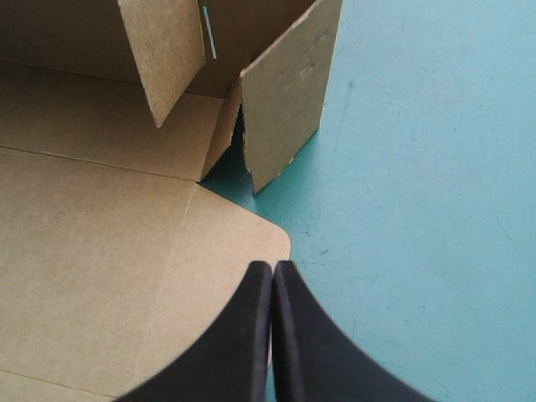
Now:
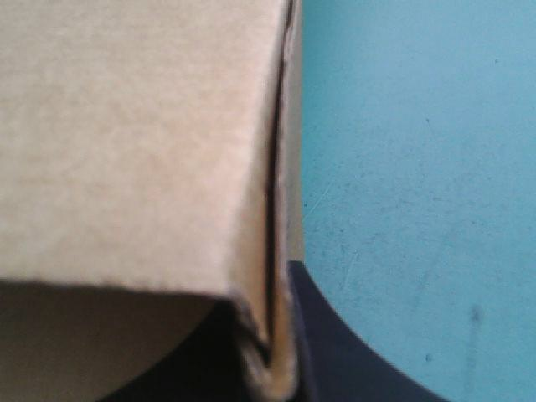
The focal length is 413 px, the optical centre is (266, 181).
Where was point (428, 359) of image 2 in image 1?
[325, 104]
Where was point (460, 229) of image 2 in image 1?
[347, 45]
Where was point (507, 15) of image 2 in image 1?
out of view
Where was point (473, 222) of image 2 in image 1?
[355, 41]
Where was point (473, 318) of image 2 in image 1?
[349, 86]
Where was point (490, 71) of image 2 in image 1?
out of view
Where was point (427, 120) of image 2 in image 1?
out of view
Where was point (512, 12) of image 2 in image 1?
out of view
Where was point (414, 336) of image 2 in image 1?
hidden
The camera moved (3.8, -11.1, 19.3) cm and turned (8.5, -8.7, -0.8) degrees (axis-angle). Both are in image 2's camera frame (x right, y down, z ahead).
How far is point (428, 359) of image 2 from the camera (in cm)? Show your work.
Same point in image 1: (325, 104)
Lens distortion: small
With the camera's turn undone = (325, 104) rotated by (-8.5, 8.7, 0.8) degrees = (390, 166)
Disparity in y = 166 - 359 = -193 px
Pixels from centre = 166 - 181 = -15 px
Depth = (focal length * move down - pixels from centre * move ahead) / disparity = (413 * (-11.1) - (-15) * 19.3) / (-193) = (-4584.3 - (-289.5)) / (-193) = -4294.8 / (-193) = 22.3 cm
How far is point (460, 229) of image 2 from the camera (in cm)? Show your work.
Same point in image 1: (347, 45)
Lens distortion: small
With the camera's turn undone = (347, 45) rotated by (-8.5, 8.7, 0.8) degrees = (412, 108)
Disparity in y = 108 - 229 = -121 px
Pixels from centre = 108 - 181 = -73 px
Depth = (focal length * move down - pixels from centre * move ahead) / disparity = (413 * (-11.1) - (-73) * 19.3) / (-121) = (-4584.3 - (-1408.9)) / (-121) = -3175.4 / (-121) = 26.2 cm
